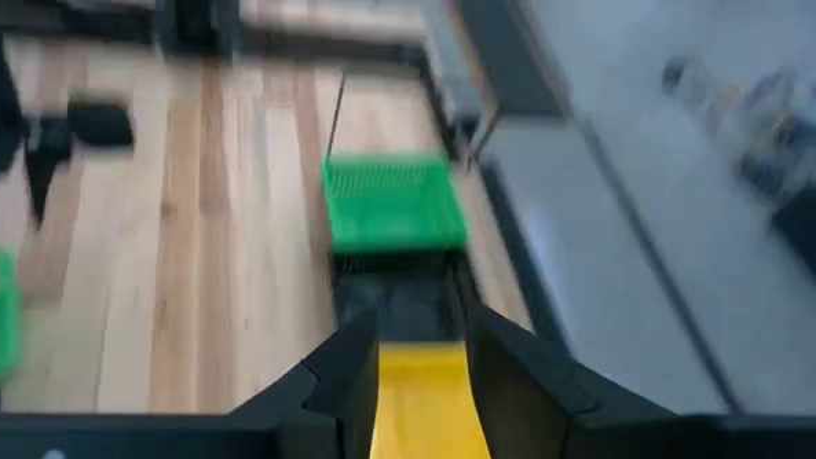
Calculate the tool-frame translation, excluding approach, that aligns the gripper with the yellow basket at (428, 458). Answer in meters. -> right 0.033 m and down 0.272 m
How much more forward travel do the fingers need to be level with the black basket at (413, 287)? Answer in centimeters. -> 37.6 cm
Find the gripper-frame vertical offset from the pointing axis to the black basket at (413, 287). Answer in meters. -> down 0.171 m
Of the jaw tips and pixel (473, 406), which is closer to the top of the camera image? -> the jaw tips
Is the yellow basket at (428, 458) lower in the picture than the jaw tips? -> yes
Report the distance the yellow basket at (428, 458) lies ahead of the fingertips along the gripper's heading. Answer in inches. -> 8.8 in
